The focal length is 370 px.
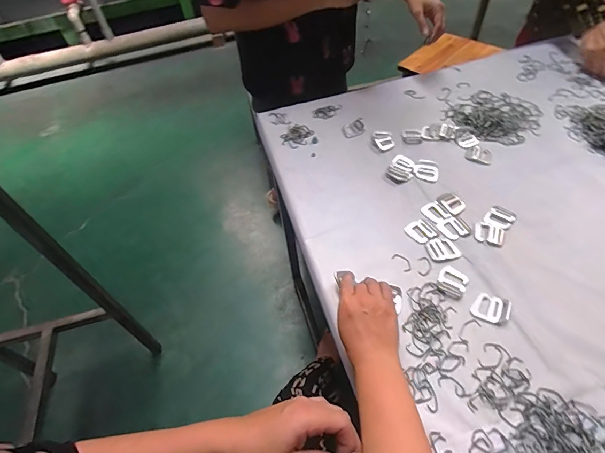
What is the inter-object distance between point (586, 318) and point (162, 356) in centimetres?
127.3

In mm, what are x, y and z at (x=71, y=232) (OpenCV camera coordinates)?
(-1085, 26, 1715)

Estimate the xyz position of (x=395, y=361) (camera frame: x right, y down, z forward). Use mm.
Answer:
(107, 155, 420)

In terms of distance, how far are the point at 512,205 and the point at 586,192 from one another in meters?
0.13

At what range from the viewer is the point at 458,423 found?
1.401ft

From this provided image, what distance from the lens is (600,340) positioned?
47.4 centimetres

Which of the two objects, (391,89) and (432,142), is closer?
(432,142)

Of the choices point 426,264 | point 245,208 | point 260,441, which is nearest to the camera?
point 260,441

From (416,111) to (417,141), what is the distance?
10.9 cm

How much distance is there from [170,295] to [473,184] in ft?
4.19

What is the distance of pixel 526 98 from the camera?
0.84m

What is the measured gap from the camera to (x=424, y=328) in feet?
1.65

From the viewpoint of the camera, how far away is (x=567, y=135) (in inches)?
29.32

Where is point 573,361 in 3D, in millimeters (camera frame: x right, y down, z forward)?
(341, 171, 460)

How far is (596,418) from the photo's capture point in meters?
0.42

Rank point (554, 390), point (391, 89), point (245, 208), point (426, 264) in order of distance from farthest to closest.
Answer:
point (245, 208) > point (391, 89) > point (426, 264) > point (554, 390)

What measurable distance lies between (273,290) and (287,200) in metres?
0.83

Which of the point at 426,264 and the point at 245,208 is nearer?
the point at 426,264

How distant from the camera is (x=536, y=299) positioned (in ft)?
1.70

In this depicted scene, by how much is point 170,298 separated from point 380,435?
4.367ft

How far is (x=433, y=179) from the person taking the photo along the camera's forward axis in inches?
27.09

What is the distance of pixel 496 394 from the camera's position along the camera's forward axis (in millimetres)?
443

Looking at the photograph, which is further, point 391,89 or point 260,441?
point 391,89
